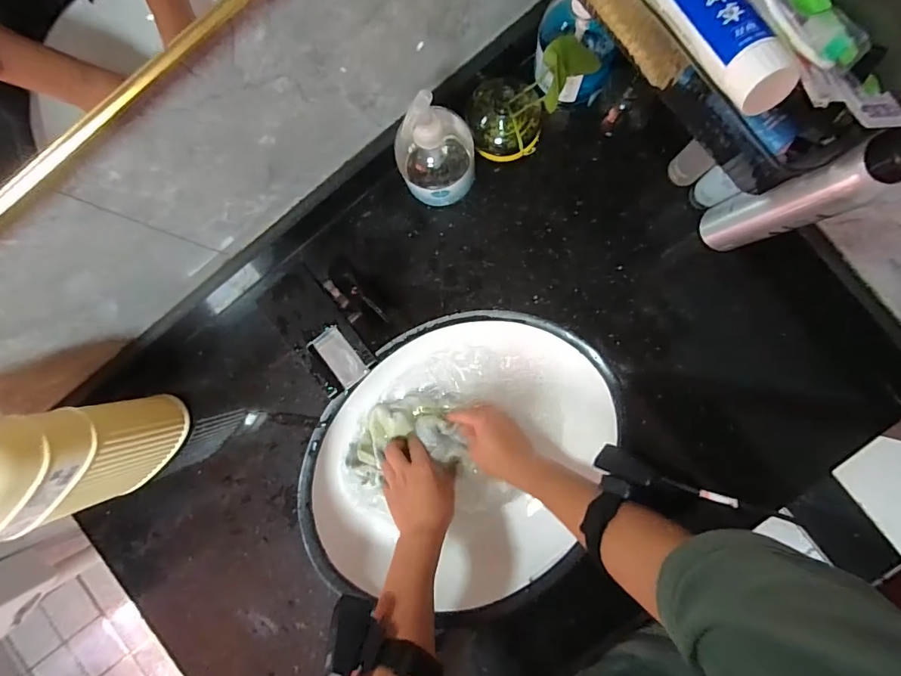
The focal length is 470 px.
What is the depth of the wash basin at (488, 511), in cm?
61.1
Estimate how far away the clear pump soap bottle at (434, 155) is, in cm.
47.7
